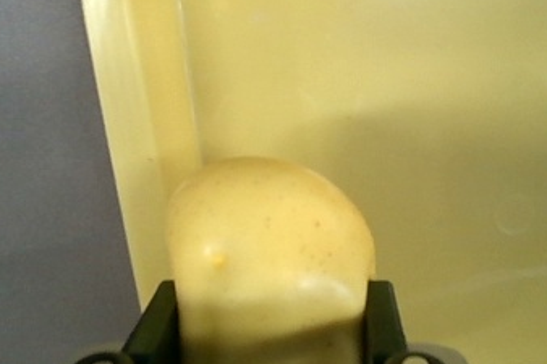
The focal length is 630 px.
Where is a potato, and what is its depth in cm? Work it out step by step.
Pixel: (272, 251)
Opposite edges: (180, 324), (360, 320)
Apparent size = sqrt((360 - 180)**2 + (324 - 320)**2) = 180 px
Physical size ~ 3.9 cm
Depth = focal length * physical size / apparent size = 630 * 3.9 / 180 = 13.7 cm
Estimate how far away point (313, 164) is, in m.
0.233
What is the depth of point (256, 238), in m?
0.132
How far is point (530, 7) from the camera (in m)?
0.230
